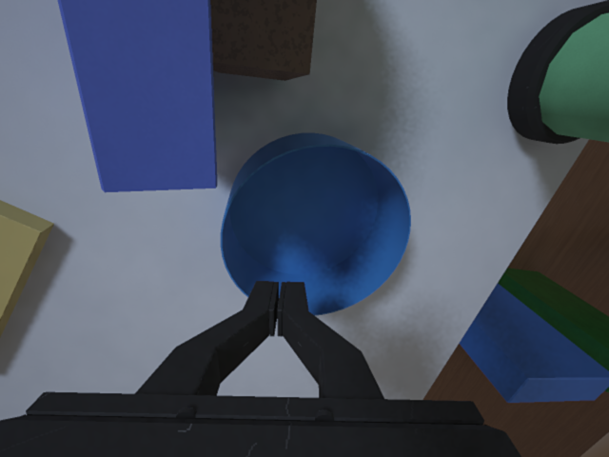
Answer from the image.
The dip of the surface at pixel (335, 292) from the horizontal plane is 89°.
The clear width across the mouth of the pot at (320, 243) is 12.3 cm.
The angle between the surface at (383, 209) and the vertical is 1°.
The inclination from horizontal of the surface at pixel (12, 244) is 0°.
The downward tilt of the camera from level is 62°.
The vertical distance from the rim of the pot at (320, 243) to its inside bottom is 5.0 cm.
